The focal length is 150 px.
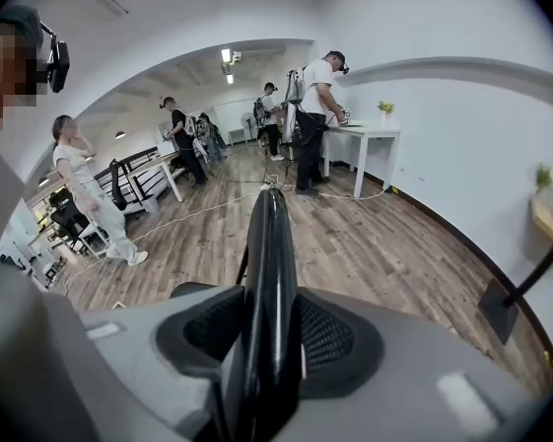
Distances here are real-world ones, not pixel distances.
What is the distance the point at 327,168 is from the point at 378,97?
121.8 centimetres

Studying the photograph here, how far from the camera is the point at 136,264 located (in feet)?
3.958

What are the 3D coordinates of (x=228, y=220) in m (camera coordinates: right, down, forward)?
(-0.555, -0.003, 1.655)

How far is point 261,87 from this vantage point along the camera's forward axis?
4.606 metres

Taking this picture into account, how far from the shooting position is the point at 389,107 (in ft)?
3.957

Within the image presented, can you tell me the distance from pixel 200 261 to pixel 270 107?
321.6 cm

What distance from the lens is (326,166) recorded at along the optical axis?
7.105 ft

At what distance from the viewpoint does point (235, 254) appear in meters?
1.242

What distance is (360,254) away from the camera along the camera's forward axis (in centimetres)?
107.1

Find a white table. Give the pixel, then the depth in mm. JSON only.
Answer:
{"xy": [363, 137], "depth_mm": 1245}

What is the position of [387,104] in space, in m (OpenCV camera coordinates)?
(1.300, -1.317, 1.199)

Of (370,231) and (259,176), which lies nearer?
(370,231)

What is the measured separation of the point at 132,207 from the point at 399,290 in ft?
13.266

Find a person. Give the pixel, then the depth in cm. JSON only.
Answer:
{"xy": [313, 110], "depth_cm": 129.4}

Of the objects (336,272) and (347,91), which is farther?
(347,91)

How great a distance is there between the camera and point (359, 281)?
897mm

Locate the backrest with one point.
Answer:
[267, 287]

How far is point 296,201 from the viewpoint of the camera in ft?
5.849

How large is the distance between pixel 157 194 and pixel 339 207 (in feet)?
11.298

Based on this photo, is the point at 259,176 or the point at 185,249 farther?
the point at 259,176
